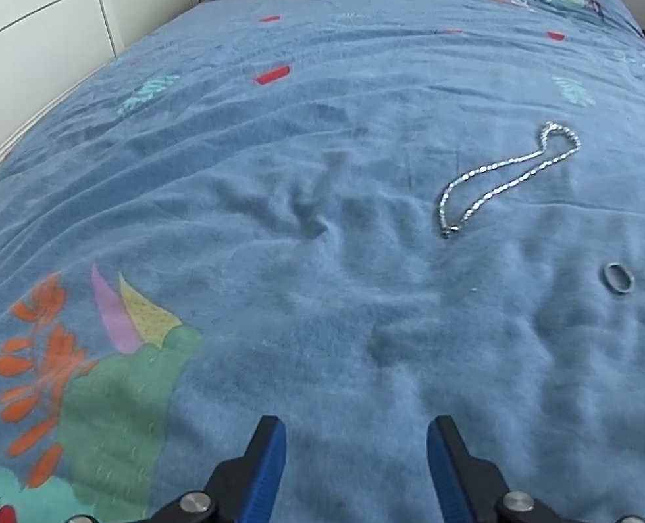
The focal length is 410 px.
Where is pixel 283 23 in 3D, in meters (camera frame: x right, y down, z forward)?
(-0.075, -0.425, 0.628)

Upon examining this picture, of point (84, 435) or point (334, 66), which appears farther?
point (334, 66)

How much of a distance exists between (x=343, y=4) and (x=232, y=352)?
2.663ft

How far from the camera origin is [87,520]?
0.061 meters

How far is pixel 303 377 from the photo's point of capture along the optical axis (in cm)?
17.8

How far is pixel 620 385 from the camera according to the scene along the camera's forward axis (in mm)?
148

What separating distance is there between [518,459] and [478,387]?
0.037 meters

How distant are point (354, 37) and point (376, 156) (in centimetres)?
33.4

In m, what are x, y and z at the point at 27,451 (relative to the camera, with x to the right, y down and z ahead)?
(-0.172, 0.098, 0.166)

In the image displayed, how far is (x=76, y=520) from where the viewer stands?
6.1cm

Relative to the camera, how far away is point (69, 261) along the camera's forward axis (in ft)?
0.834

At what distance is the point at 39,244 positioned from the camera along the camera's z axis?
279mm

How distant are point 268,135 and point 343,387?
221 millimetres

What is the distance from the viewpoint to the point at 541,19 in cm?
69.1

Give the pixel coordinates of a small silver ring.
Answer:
[619, 277]

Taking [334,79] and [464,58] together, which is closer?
[334,79]

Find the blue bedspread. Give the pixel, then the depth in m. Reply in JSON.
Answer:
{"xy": [296, 205], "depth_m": 0.253}

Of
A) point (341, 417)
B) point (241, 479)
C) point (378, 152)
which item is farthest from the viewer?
point (378, 152)

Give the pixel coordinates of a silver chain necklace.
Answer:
(501, 181)

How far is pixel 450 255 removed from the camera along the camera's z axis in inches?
8.47
